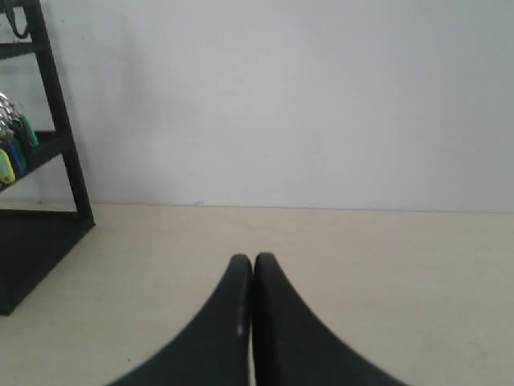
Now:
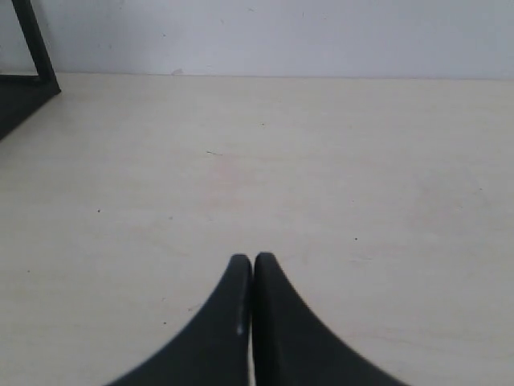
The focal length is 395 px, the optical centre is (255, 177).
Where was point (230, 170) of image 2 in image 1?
hidden
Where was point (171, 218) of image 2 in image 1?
hidden
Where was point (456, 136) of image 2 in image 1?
[456, 276]
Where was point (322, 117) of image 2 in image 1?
[332, 252]
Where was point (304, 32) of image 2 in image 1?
[312, 171]
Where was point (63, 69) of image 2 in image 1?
[99, 200]
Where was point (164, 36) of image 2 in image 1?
[189, 174]
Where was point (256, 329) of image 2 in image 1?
on the gripper
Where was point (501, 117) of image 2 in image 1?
[497, 254]
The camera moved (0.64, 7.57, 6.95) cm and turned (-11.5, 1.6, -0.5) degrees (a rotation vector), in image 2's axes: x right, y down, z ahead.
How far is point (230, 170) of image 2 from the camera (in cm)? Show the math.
In image 1: hidden, so can't triangulate
Depth by eye ≈ 45.3 cm
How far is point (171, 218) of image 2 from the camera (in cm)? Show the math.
In image 1: hidden, so can't triangulate
Depth by eye ≈ 39.0 cm
